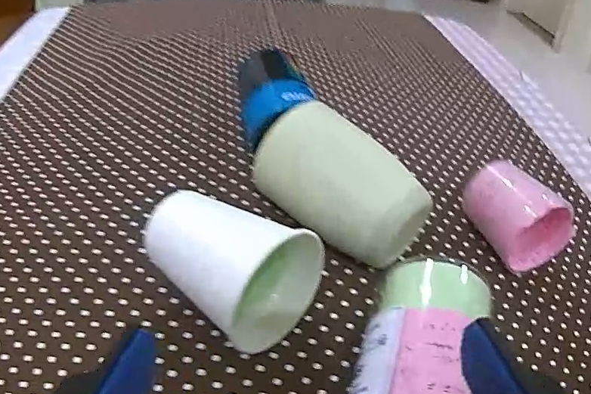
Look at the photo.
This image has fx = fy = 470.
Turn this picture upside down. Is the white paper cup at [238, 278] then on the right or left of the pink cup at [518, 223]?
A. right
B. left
A.
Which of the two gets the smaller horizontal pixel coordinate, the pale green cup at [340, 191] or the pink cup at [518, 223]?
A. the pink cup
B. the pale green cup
B.
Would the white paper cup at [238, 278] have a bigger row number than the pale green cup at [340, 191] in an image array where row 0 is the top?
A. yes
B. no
A.
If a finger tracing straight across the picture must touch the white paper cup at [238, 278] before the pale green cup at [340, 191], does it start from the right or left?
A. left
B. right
A.
